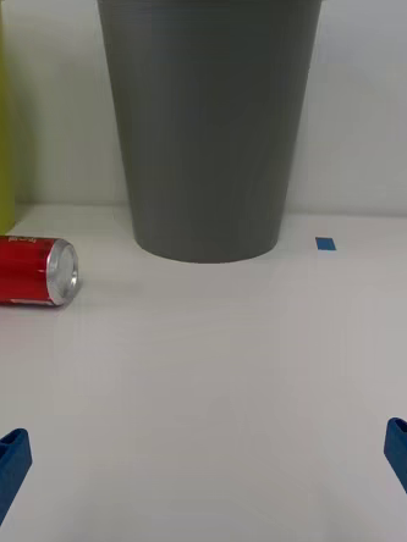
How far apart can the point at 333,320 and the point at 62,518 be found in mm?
243

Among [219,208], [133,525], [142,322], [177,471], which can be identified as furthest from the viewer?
[219,208]

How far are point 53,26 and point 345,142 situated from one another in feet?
1.182

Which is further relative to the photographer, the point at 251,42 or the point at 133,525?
the point at 251,42

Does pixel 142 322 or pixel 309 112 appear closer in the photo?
pixel 142 322

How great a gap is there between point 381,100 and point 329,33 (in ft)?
0.318

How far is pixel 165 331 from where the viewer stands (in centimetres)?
35.4

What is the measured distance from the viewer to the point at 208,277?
438 mm

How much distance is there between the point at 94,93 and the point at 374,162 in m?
0.347

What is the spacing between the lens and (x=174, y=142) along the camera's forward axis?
41.7cm

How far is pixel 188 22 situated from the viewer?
1.202 ft

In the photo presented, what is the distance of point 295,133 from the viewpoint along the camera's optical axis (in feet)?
1.516

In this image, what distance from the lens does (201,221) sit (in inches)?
17.63

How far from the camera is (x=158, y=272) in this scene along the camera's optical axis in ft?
1.466

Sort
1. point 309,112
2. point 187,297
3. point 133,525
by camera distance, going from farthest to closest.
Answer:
point 309,112
point 187,297
point 133,525

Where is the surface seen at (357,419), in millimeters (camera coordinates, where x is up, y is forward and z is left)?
(-85, 269, -88)

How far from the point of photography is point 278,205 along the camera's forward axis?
19.08 inches

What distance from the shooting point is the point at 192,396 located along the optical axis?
0.286 metres

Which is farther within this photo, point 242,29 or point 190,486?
point 242,29

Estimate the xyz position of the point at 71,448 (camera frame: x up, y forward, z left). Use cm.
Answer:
(-9.3, 24.5, 6.9)

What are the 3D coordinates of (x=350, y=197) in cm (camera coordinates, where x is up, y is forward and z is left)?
(9.4, 61.4, -18.7)

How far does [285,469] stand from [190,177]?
0.893 ft

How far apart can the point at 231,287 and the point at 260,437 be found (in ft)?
0.606
